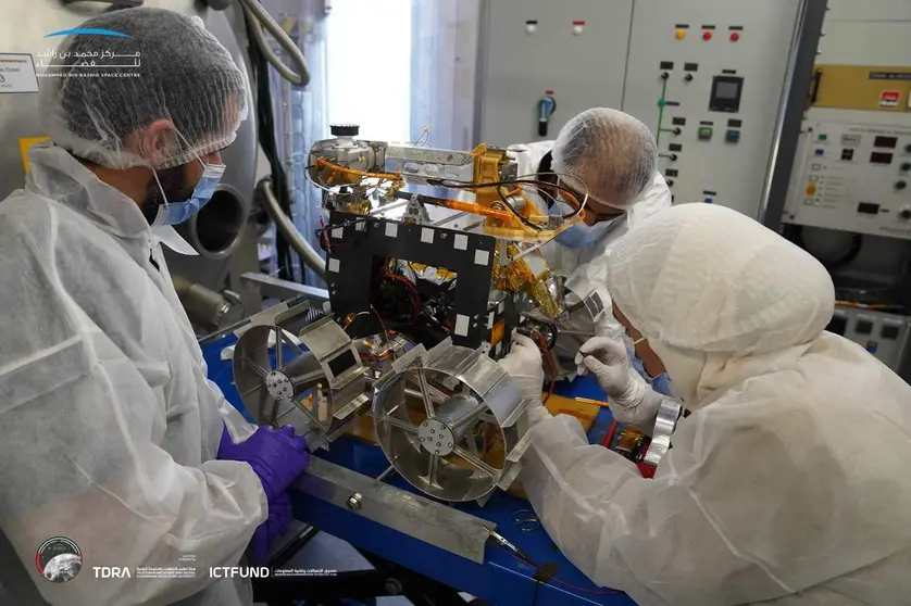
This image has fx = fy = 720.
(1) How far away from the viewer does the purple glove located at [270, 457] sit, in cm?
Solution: roughly 104.8 cm
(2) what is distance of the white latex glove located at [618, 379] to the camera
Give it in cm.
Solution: roughly 116.3 cm
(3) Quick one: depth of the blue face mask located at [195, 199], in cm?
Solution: roughly 101.8 cm
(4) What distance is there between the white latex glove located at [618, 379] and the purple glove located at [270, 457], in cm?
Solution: roughly 55.8 cm
